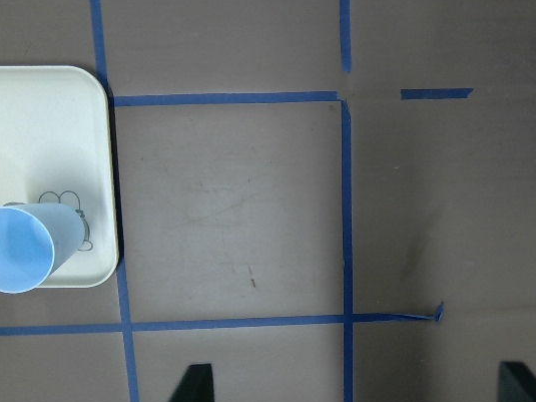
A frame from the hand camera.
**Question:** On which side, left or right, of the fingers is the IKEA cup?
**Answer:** left

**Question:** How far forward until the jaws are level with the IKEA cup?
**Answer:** 11.3 in

